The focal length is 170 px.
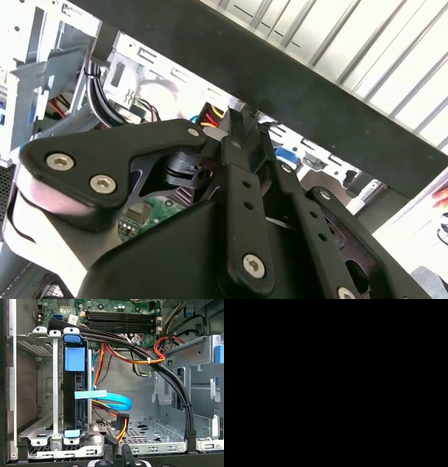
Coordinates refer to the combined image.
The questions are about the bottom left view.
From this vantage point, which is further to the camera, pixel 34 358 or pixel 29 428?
pixel 34 358

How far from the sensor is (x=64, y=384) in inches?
7.38

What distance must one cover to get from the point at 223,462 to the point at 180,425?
87mm

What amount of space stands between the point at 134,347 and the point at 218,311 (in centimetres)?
20.4

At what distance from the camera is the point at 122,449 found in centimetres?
15.0

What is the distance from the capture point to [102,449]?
0.178 metres

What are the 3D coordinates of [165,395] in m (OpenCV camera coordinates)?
(0.096, 0.022, 0.304)

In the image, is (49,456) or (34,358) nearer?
(49,456)

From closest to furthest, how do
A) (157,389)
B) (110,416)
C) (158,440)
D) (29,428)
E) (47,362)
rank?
(29,428)
(158,440)
(157,389)
(47,362)
(110,416)

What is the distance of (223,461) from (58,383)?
212 millimetres

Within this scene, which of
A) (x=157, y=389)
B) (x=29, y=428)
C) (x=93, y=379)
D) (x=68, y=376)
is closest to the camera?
(x=68, y=376)

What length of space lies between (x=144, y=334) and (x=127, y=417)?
0.207 m

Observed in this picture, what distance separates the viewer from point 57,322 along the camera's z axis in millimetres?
255

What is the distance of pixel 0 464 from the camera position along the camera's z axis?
0.158 m

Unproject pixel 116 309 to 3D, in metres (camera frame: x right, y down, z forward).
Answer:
(0.008, -0.147, 0.334)

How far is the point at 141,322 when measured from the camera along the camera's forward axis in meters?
0.340

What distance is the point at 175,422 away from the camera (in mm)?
292

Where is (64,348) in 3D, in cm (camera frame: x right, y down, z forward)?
(-5.4, -3.9, 18.7)

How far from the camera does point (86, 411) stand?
196 millimetres

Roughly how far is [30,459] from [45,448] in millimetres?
26

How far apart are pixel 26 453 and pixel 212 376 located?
229 mm

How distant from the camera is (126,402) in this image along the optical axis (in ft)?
0.624

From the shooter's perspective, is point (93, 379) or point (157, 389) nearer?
point (93, 379)
